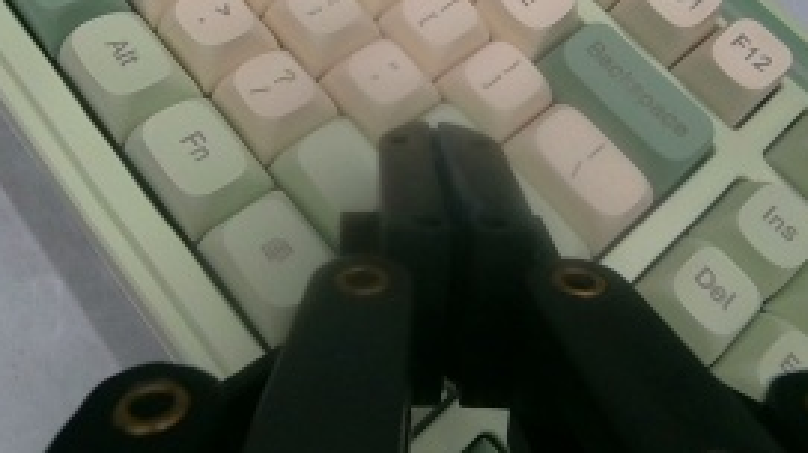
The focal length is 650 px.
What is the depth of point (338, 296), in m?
0.07
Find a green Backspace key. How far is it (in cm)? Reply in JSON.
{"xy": [630, 108], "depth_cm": 12.7}
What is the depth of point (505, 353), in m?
0.08
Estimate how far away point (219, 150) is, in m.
0.11
